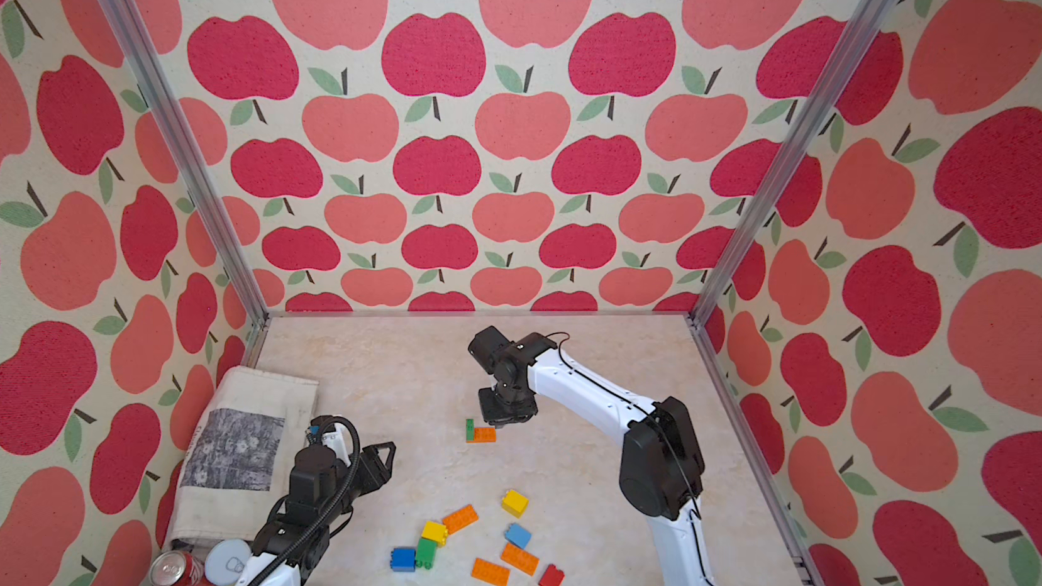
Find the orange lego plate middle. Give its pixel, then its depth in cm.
(513, 555), 83.4 cm
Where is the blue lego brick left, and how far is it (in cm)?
(402, 560), 81.3 cm
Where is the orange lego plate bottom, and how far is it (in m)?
(492, 574), 0.812 m
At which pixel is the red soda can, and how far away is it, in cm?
(190, 575), 73.0 cm
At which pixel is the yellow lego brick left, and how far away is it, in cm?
(432, 530), 84.7 cm
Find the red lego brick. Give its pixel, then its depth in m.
(550, 581), 0.804 m
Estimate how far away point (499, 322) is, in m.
1.224
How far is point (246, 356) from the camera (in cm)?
122.5
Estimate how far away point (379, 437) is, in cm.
100.7
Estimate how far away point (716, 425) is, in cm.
101.9
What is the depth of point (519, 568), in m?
0.827
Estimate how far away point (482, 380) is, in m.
1.106
